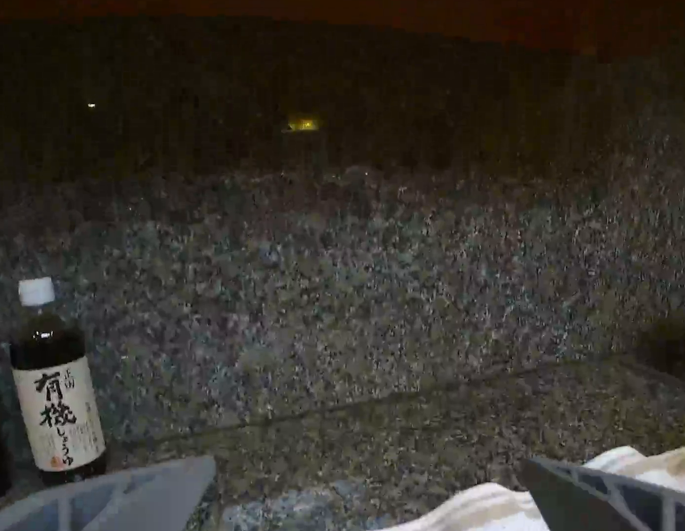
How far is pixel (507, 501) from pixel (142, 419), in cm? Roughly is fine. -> 39 cm.
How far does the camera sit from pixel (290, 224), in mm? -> 547 mm.
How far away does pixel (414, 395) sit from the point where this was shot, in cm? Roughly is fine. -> 62 cm.
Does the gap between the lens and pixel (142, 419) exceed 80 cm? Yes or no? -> No.
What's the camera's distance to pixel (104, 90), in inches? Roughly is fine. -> 19 in.
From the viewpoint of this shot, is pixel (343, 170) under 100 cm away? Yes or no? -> Yes.
